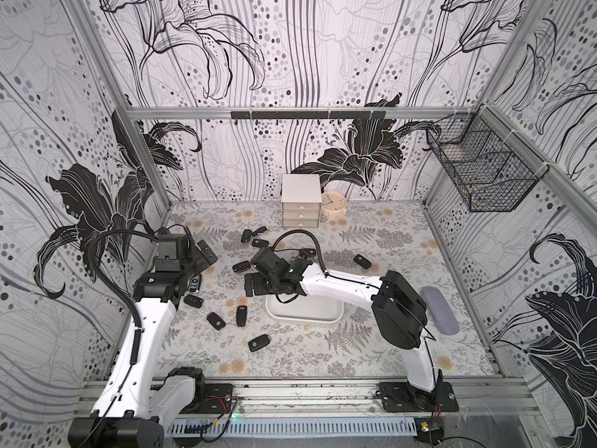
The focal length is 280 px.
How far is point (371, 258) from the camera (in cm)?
105.1
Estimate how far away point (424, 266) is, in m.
1.023
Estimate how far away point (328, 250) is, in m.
1.069
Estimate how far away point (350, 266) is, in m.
1.024
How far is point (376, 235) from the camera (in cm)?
111.8
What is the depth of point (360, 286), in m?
0.542
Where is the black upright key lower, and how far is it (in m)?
(241, 310), 0.903 m
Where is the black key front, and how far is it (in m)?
(257, 343), 0.832 m
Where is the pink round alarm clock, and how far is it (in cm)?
(332, 202), 119.6 cm
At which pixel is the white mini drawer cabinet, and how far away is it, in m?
(301, 193), 1.069 m
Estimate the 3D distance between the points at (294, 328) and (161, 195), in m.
0.798
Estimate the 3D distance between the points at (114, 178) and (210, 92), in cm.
42.1
